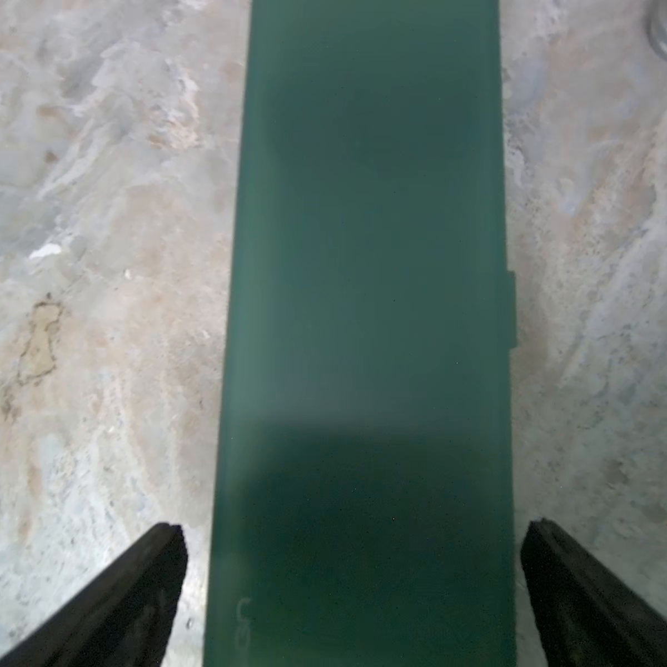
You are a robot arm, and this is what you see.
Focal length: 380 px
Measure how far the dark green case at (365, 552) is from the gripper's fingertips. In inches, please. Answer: It's 0.4 in.
